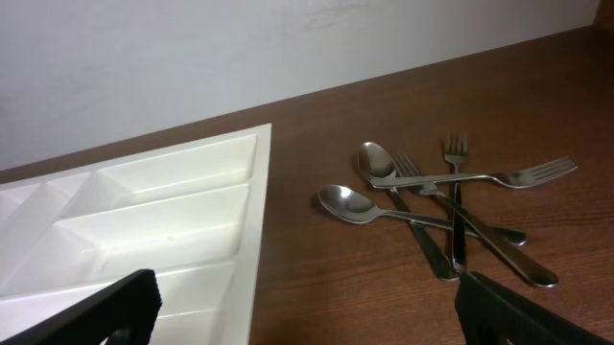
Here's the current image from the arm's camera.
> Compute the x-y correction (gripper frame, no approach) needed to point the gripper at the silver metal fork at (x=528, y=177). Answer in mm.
Aligning the claw with the silver metal fork at (x=528, y=177) in the gripper's own frame takes 228 mm to the right and 66 mm down.
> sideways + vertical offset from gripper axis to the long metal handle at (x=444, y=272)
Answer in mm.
The gripper should go 115 mm to the right and 111 mm down.
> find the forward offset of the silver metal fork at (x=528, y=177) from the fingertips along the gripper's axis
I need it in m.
0.215 m along the approach axis.
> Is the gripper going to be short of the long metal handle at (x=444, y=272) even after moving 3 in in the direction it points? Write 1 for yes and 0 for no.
1
